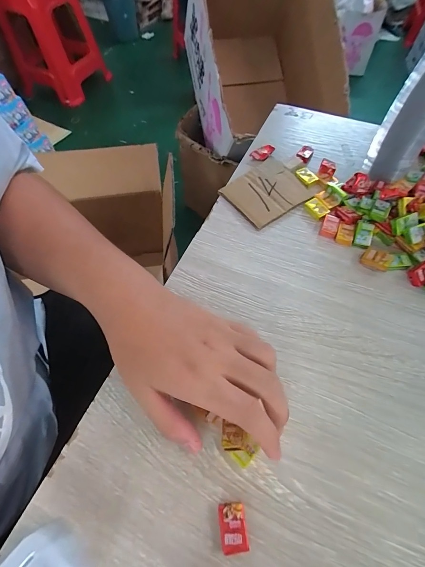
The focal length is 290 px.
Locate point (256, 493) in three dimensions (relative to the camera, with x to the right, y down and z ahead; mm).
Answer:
(31, 149, 203)

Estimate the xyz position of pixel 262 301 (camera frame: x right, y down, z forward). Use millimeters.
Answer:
(50, 18, 282)

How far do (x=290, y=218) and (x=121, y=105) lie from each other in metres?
1.853

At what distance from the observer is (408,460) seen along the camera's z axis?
212mm

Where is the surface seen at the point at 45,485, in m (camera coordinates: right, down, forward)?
(-0.122, 0.146, 0.208)

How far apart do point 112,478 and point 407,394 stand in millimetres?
240

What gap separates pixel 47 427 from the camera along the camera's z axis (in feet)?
1.081

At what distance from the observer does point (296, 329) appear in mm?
267

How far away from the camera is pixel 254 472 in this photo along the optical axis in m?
0.210

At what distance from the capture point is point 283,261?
0.305 metres

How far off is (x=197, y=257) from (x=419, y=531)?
0.276 metres

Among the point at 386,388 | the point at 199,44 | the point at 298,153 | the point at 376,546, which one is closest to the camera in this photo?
the point at 376,546

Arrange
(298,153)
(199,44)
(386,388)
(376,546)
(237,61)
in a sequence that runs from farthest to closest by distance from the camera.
(237,61), (199,44), (298,153), (386,388), (376,546)

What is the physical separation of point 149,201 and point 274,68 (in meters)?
0.659

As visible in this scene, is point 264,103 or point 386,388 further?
point 264,103

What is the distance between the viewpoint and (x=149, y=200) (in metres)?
0.867

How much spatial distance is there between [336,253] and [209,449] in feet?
0.744

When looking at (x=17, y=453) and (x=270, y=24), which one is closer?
(x=17, y=453)

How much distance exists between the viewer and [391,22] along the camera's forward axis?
1515 mm

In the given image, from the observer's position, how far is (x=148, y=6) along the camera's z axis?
2.096 metres

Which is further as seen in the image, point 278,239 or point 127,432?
point 278,239

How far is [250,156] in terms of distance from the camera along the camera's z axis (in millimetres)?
386

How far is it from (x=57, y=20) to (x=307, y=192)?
7.282 ft
